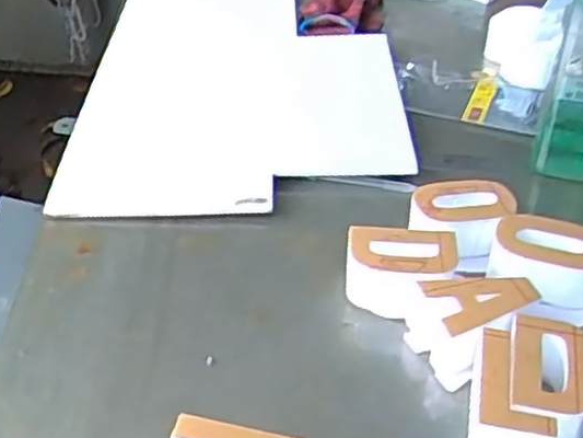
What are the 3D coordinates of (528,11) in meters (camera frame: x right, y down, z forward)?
(0.286, -0.250, 0.955)

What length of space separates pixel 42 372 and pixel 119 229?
0.529 feet

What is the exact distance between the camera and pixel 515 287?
0.580 metres

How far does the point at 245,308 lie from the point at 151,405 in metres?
0.109

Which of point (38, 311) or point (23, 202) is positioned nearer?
point (38, 311)

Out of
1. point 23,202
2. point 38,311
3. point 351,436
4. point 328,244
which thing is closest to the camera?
point 351,436

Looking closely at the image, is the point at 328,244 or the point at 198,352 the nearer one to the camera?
the point at 198,352

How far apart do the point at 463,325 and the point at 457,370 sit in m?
0.039

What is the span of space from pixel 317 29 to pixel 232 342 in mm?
524

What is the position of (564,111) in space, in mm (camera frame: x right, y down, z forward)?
(252, -99, 731)

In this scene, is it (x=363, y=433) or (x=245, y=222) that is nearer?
(x=363, y=433)

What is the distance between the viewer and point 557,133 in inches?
30.29

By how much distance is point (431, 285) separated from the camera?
0.582 m

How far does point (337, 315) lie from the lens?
61.4 centimetres

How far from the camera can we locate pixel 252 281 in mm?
637

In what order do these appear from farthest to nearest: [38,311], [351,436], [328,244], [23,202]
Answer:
[23,202], [328,244], [38,311], [351,436]

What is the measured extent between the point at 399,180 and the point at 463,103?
22.4 centimetres

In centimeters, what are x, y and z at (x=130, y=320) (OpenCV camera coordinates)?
(-12.1, 7.6, 59.8)

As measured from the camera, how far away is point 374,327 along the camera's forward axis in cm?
60.9

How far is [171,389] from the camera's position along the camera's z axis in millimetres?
555

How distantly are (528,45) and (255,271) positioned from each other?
495 millimetres

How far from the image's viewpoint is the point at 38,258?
2.166 feet

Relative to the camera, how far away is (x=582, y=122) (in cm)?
74.6
